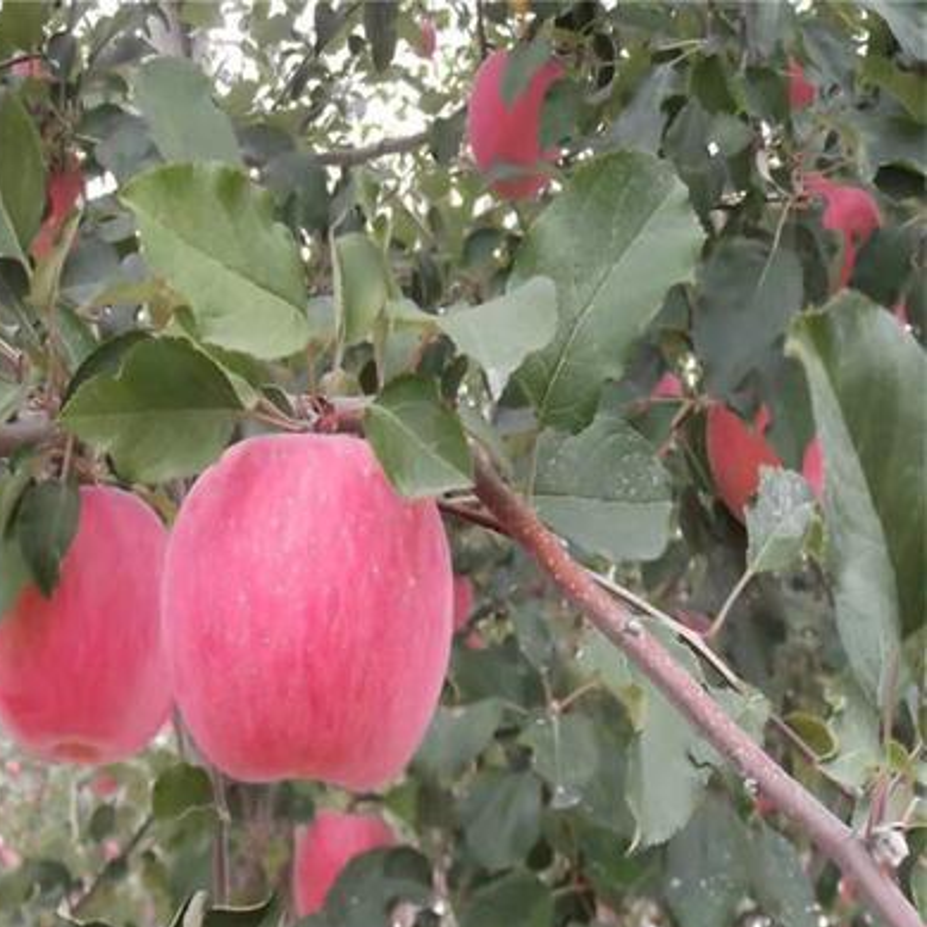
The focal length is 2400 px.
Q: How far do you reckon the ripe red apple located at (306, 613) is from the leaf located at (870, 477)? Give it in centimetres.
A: Around 17.9cm
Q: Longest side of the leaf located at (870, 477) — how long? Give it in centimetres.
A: Around 8.7cm
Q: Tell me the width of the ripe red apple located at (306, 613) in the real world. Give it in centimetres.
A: Around 7.8cm
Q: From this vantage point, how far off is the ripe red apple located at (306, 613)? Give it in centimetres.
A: Around 64.1cm
